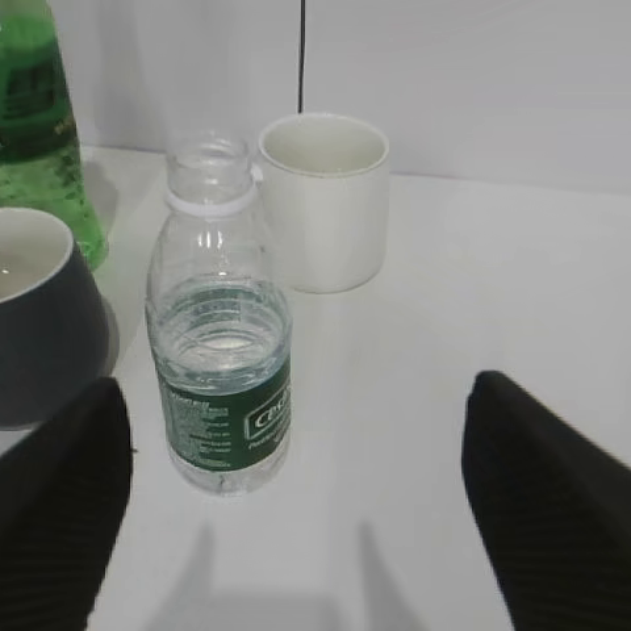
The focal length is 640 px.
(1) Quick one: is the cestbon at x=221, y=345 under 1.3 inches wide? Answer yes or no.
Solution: No
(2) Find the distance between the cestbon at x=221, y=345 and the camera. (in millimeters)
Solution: Around 233 millimeters
